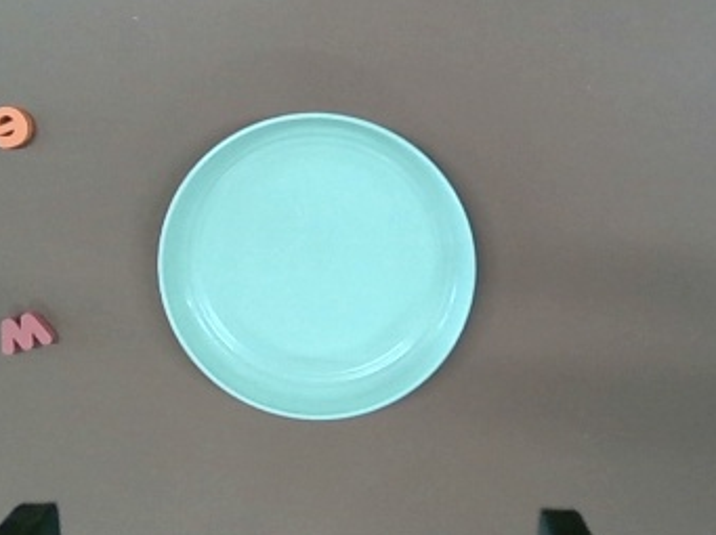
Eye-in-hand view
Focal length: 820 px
The blue plate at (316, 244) sits 365 mm from the gripper's fingertips.
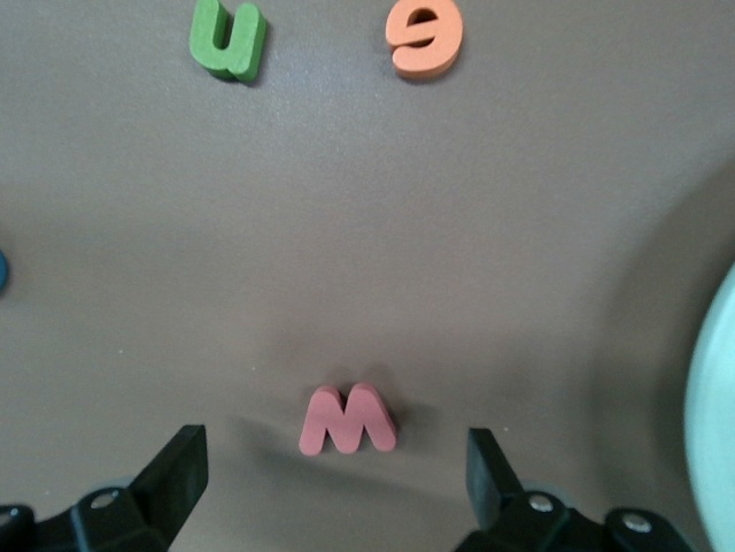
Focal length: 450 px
The blue plate at (710, 388) sits 119 mm from the gripper's fingertips.
